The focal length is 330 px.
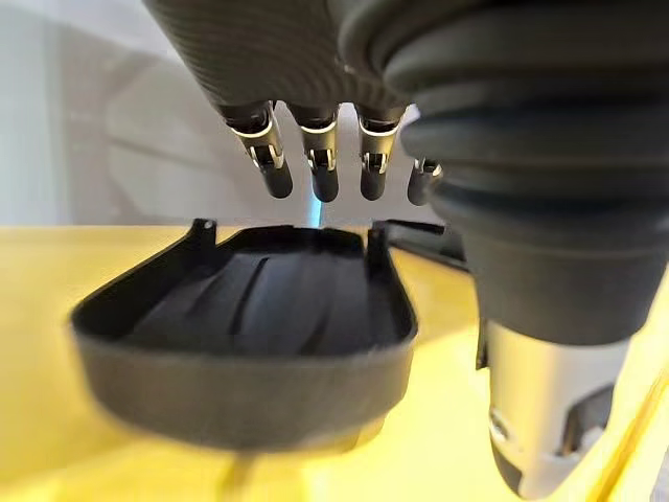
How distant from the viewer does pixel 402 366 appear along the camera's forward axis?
14.4 centimetres

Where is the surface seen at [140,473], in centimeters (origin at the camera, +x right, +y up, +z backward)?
(-9.1, -9.2, -14.8)

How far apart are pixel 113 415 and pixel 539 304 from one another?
0.493 feet

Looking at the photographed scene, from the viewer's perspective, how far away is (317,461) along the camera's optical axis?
0.532ft

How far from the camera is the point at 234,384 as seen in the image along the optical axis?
0.12 metres

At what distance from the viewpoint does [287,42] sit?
0.241 feet

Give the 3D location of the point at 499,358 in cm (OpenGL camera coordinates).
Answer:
(3.5, -2.0, -7.4)

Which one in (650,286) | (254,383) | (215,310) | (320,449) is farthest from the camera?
(215,310)

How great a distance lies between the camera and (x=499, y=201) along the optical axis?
5.7 centimetres

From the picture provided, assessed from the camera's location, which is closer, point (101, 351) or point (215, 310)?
point (101, 351)

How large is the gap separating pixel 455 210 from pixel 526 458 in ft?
0.20

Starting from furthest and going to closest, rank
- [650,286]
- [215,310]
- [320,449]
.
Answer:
[215,310] → [320,449] → [650,286]

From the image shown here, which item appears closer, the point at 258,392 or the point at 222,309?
the point at 258,392

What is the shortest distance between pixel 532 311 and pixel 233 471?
15.2 cm

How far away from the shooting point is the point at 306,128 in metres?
0.17

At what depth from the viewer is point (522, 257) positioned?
5.9 centimetres

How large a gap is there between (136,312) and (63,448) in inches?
3.15

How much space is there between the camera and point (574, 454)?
0.235ft

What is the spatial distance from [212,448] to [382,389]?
7.1 cm

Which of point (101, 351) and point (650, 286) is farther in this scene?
point (101, 351)

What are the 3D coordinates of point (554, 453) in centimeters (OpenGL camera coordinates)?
(4.7, -4.0, -7.2)

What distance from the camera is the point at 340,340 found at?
0.757ft

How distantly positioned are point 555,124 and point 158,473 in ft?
0.62
